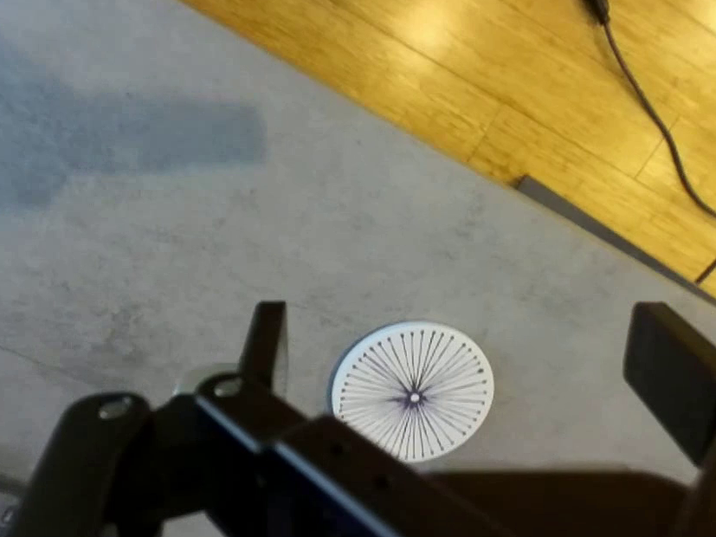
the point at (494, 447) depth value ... 437 mm.
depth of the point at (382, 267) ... 377 mm.
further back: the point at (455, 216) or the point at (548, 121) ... The point at (548, 121).
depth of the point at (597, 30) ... 1108 mm.
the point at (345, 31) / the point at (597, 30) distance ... 439 mm.
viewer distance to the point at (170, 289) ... 366 mm.
